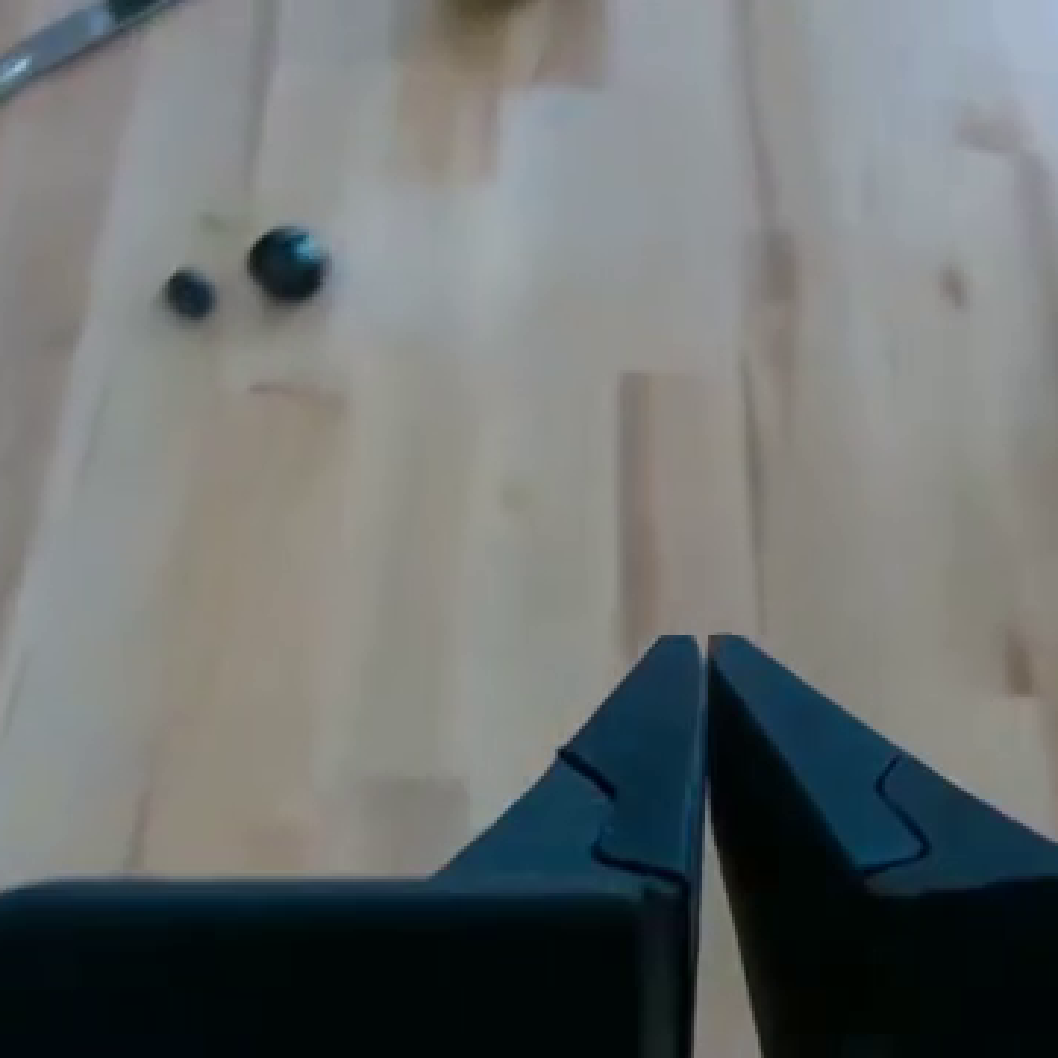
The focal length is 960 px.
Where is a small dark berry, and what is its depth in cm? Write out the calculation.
Position in the image: (289, 263)
Endpoints: (262, 237), (316, 291)
Size in the image = sqrt((316 - 262)^2 + (291 - 237)^2) = 76 px
Physical size ≈ 2.4 cm
Distance from the camera = focal length * physical size / size in the image = 960 * 2.4 / 76 = 30.3 cm
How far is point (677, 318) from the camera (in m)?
0.34
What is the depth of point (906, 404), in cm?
33.5
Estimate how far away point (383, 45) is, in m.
0.37
